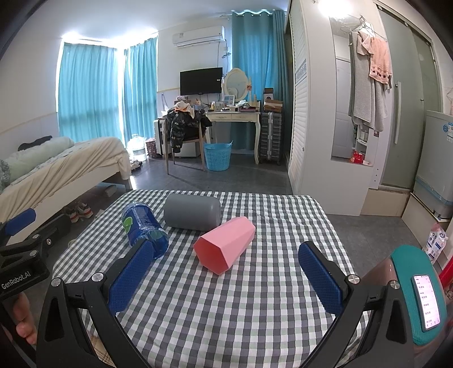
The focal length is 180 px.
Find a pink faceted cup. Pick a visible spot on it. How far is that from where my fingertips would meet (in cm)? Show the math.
Where the fingertips would meet: at (227, 238), depth ≈ 12.9 cm
Pink faceted cup: at (225, 245), depth ≈ 22.9 cm
Ahead = object depth − fingertip depth = 22.9 − 12.9 = 10.0 cm
Right of the fingertips ≈ -0.2 cm
Down from the fingertips ≈ 3.8 cm
Distance = √(ahead² + right² + down²) = √(10.0² + (-0.2)² + 3.8²) = 10.7 cm
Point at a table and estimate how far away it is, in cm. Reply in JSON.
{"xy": [255, 297], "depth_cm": 20.7}
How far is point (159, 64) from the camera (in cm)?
239.9
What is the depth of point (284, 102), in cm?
216.4
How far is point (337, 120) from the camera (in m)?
0.912
